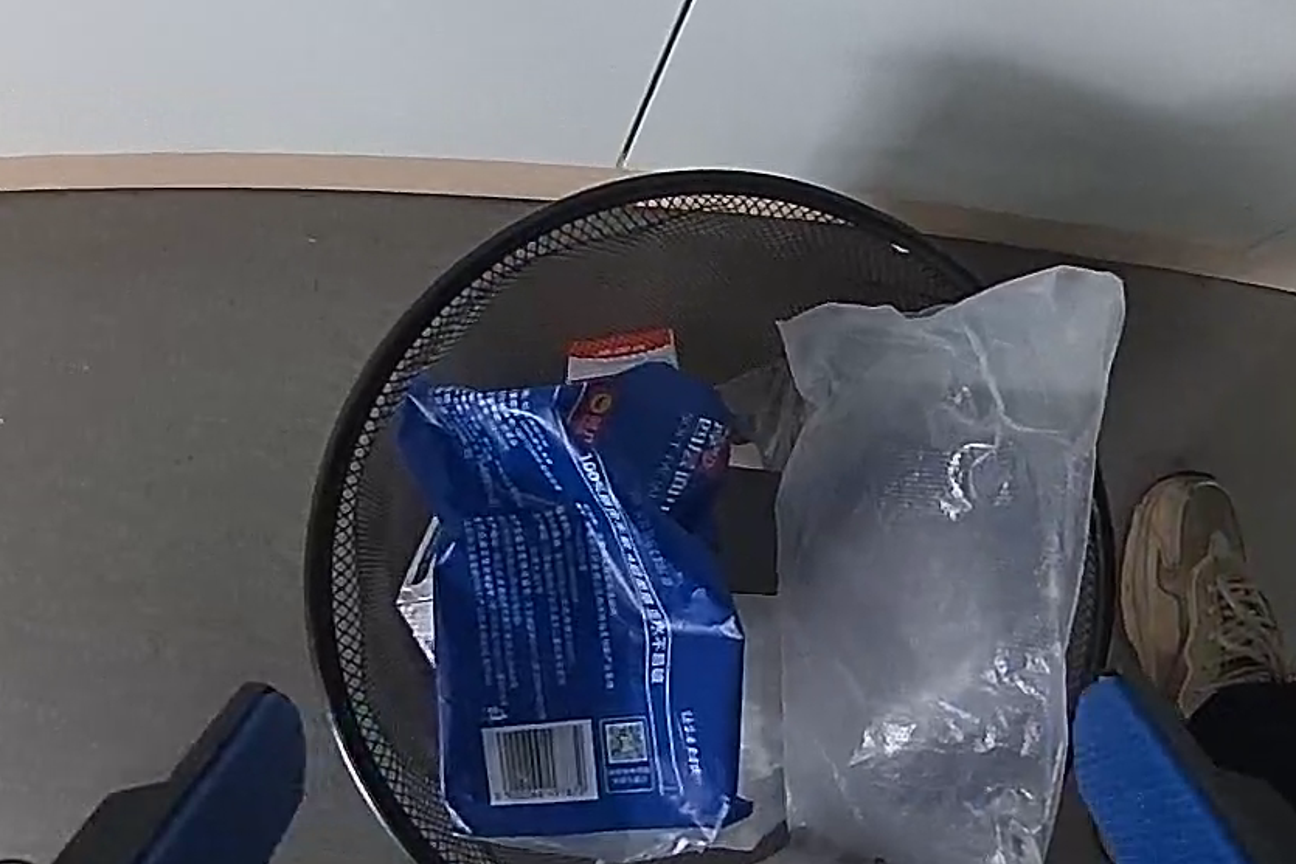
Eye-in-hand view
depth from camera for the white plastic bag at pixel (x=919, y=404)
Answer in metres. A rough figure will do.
~0.25 m.
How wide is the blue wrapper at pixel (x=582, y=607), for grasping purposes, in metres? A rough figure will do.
~0.08 m.
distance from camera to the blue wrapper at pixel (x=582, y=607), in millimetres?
~243 mm.
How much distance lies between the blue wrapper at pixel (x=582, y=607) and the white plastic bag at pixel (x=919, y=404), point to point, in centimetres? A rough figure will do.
~10 cm.
